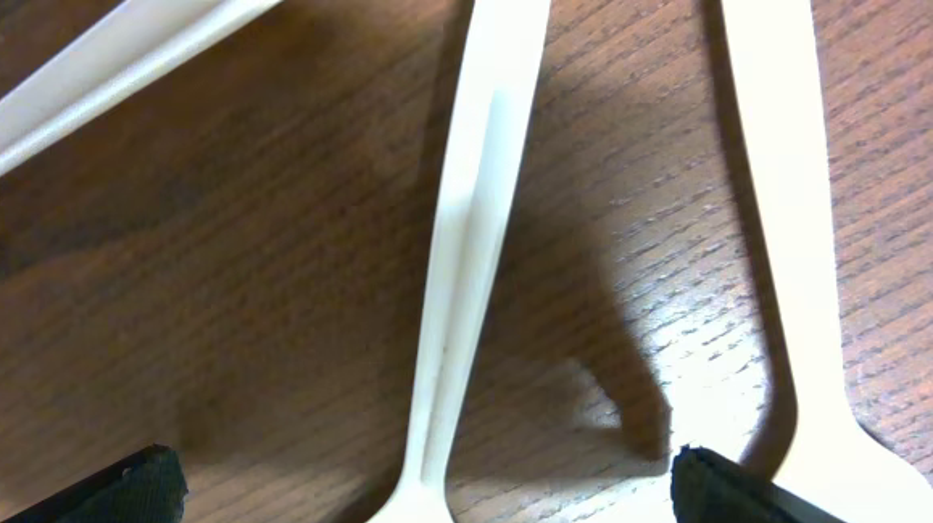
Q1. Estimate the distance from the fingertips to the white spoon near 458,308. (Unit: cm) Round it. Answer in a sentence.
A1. The distance from the fingertips to the white spoon near 458,308 is 3 cm.

